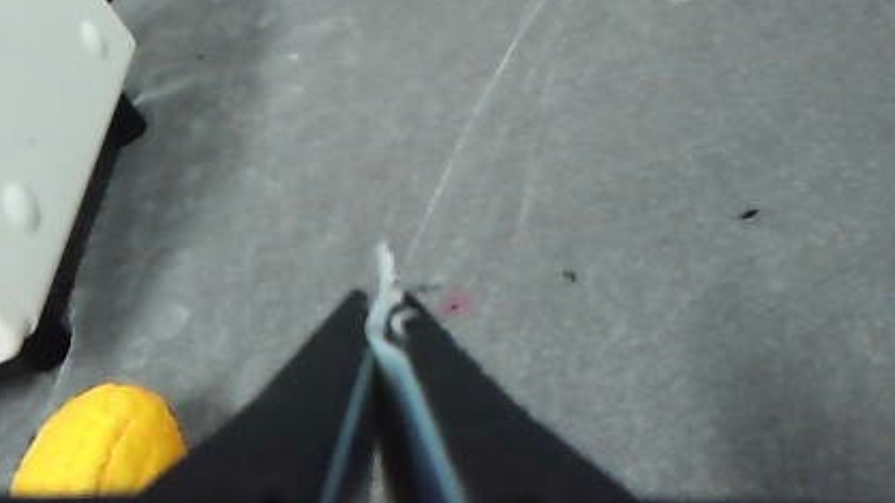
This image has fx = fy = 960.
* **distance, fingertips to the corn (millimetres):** 160
